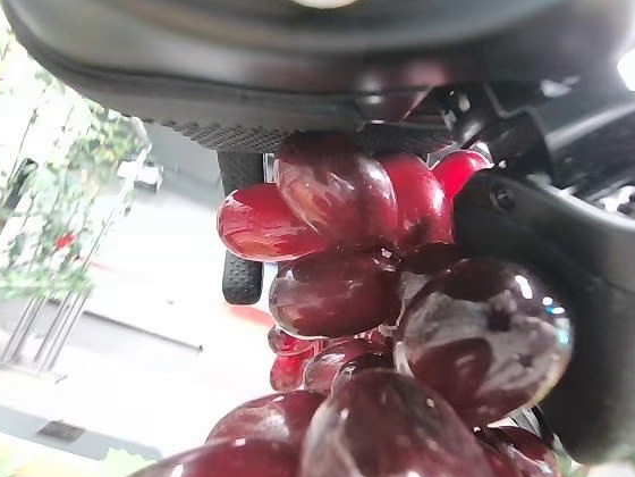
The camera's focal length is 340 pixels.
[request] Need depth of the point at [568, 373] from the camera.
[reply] 0.060 m
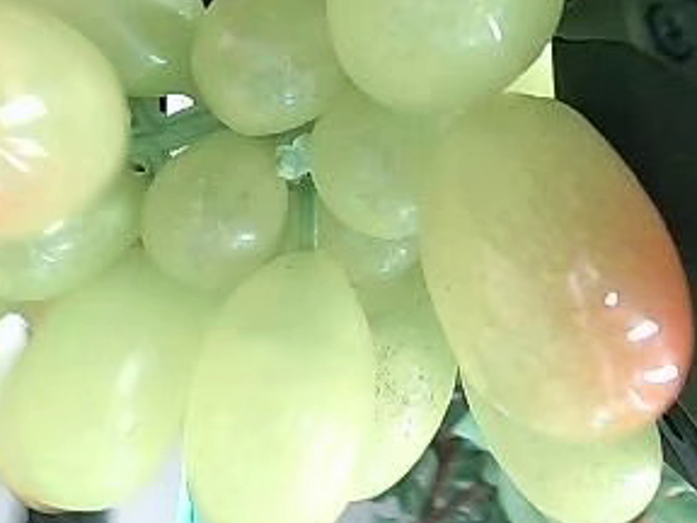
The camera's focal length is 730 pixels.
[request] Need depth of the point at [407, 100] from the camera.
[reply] 0.070 m
